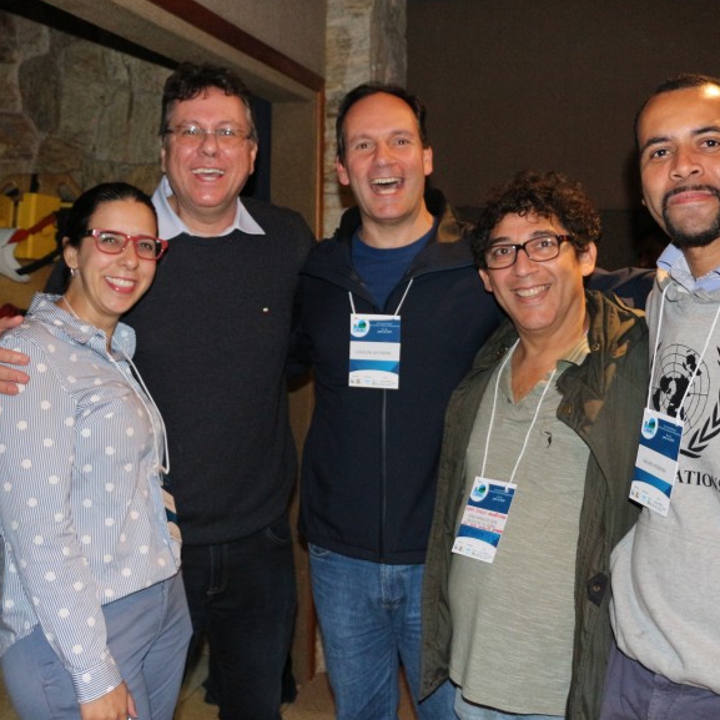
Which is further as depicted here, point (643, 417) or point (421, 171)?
point (421, 171)

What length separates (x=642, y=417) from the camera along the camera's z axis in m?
1.74

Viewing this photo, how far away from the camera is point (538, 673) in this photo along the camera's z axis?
176 centimetres

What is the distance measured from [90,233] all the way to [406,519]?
107 centimetres

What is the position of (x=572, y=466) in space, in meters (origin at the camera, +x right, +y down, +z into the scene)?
(0.47, 0.23, 1.76)

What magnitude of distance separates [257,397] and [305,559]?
1.58 m

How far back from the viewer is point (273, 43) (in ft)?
10.4

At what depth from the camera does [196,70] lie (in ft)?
7.40

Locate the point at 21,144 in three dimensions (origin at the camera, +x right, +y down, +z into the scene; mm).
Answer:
(-1808, -1154, 4295)

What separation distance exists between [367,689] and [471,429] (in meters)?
0.85

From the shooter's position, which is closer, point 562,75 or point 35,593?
point 35,593

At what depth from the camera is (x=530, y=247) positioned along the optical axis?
6.27 ft

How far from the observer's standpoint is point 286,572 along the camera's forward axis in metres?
2.37

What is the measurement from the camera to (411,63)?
4164mm

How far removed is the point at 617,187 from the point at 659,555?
2.87 m

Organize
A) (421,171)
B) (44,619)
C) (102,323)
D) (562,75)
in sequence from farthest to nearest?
(562,75) > (421,171) > (102,323) > (44,619)

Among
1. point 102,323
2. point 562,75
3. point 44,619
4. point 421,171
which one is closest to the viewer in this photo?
point 44,619

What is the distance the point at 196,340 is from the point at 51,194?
2483 millimetres

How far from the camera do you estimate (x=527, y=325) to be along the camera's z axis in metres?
1.88

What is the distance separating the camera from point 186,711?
353 centimetres

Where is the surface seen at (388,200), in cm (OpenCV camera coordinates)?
(8, -44, 221)

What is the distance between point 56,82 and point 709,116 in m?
3.64

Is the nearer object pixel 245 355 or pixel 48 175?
pixel 245 355
